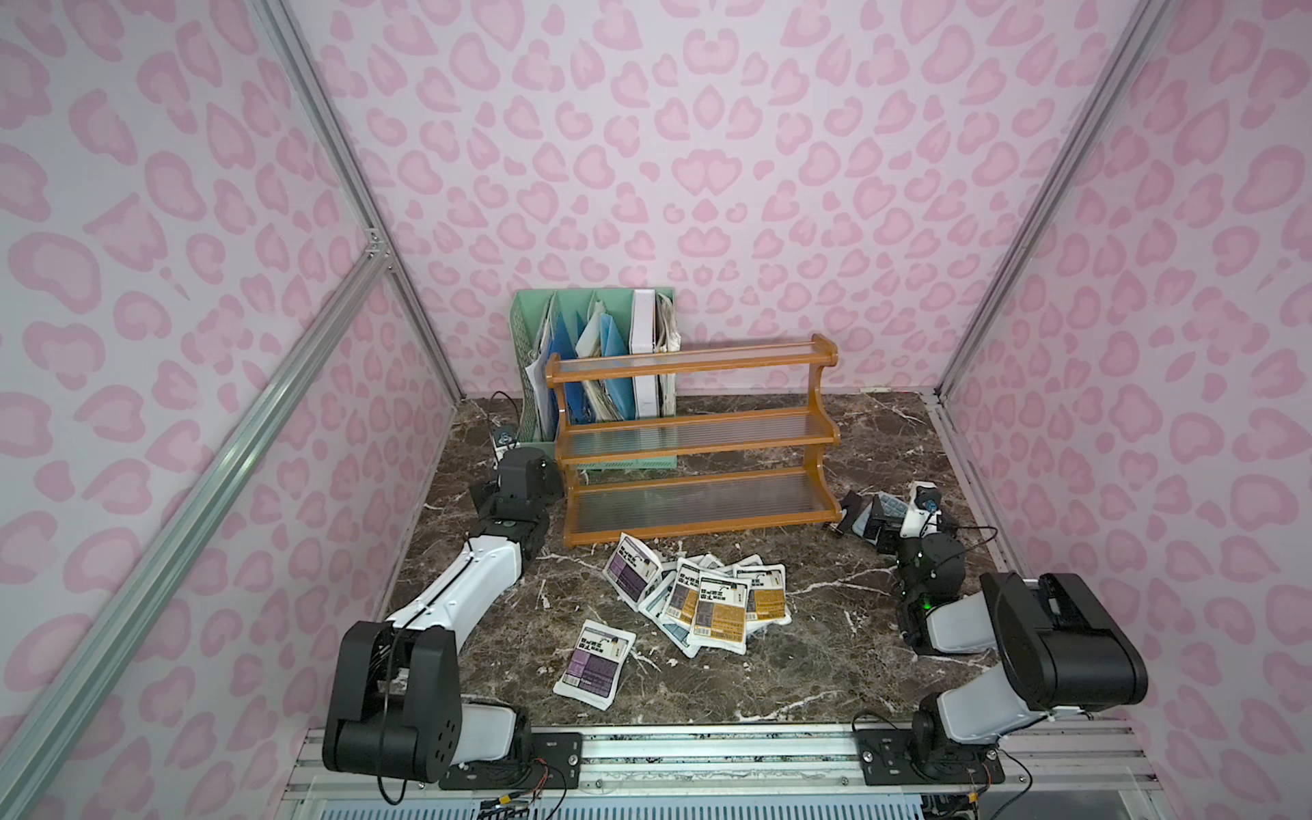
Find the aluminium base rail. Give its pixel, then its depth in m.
(680, 773), 0.742 m
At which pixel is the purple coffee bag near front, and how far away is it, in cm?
(594, 669), 82.8 cm
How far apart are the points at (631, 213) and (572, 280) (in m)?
0.19
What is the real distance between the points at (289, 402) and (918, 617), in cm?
92.2
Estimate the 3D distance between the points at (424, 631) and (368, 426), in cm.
63.9
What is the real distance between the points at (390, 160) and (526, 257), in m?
0.26
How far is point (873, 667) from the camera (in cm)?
83.9
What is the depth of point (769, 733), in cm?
78.6
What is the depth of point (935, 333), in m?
1.15
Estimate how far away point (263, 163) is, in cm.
70.6
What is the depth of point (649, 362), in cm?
97.2
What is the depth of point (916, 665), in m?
0.84
